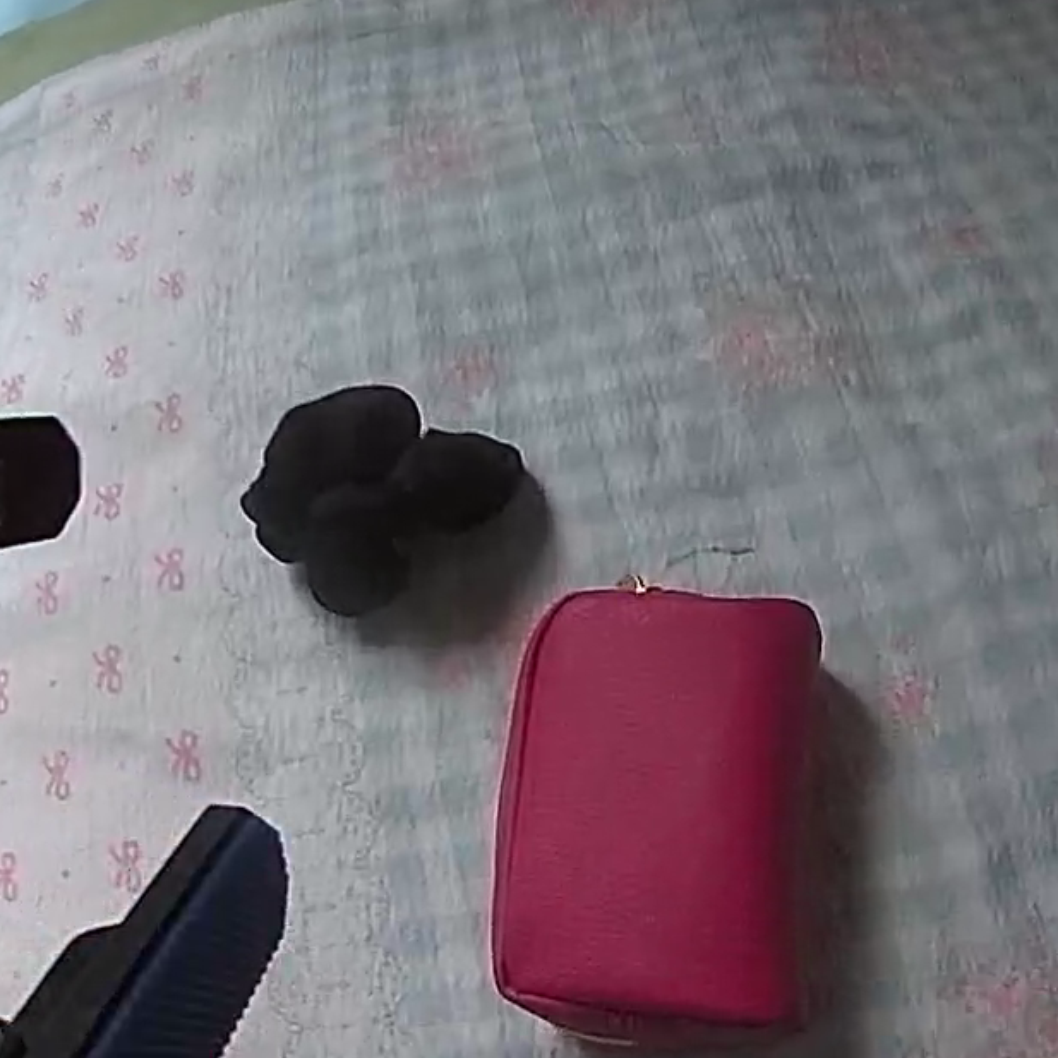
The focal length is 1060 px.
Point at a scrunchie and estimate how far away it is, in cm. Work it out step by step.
Pixel: (386, 516)
Edge pixels: (313, 400), (421, 540)
Size in the image = sqrt((421 - 313)^2 + (540 - 400)^2) = 177 px
Physical size: about 4.9 cm
Distance from the camera = focal length * physical size / size in the image = 1060 * 4.9 / 177 = 29.3 cm
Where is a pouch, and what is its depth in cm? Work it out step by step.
Pixel: (655, 803)
Edge pixels: (640, 1046), (666, 589)
Size in the image = sqrt((666 - 640)^2 + (1046 - 589)^2) = 458 px
Physical size: about 10.3 cm
Distance from the camera = focal length * physical size / size in the image = 1060 * 10.3 / 458 = 23.8 cm
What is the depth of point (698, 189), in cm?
35.2
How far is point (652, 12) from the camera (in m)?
0.401
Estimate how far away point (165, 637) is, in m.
0.295
